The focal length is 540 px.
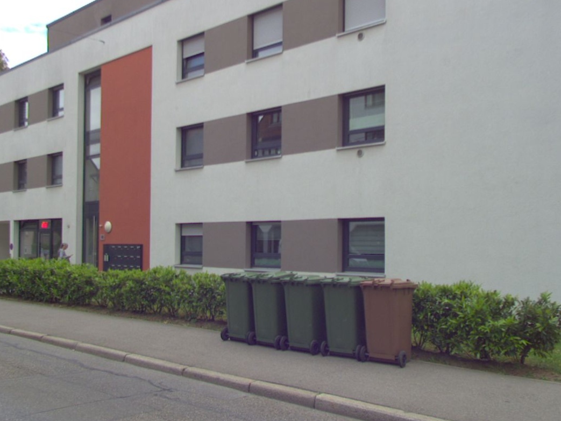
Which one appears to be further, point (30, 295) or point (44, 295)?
point (30, 295)

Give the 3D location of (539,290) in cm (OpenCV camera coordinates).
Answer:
(494, 150, 1056)

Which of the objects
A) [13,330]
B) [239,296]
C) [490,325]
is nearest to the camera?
[490,325]

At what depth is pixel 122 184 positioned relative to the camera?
19.0 meters

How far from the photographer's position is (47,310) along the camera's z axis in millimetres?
12869

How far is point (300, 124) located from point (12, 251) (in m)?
22.0

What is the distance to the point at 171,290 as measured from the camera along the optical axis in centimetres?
1050

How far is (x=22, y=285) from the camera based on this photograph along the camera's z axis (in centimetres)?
1405

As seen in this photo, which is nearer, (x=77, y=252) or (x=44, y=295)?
(x=44, y=295)

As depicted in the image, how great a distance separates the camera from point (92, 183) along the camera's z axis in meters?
21.5

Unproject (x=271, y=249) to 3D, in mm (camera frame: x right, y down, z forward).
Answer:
(-282, 1168, 16421)

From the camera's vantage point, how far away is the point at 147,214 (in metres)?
18.1

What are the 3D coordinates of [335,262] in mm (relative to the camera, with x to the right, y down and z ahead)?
(1343, 1269, 13369)

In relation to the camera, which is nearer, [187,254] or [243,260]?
[243,260]

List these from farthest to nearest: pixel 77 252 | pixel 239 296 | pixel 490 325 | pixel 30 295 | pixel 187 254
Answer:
1. pixel 77 252
2. pixel 187 254
3. pixel 30 295
4. pixel 239 296
5. pixel 490 325

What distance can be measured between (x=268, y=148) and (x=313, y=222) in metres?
2.67

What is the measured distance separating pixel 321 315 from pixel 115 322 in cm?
517

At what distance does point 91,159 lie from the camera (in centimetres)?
2073

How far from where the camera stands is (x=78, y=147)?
20981 mm

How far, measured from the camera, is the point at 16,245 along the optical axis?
946 inches

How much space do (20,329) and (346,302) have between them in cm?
659

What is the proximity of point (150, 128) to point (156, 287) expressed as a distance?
29.3 feet

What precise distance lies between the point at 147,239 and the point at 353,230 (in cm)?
774
